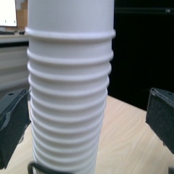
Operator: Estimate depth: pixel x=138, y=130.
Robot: Its depth is about 47.4 cm.
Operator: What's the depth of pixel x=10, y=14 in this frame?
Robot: 159.3 cm or so.
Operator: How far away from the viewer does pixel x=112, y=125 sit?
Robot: Roughly 48.1 cm.
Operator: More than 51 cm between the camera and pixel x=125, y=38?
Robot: yes
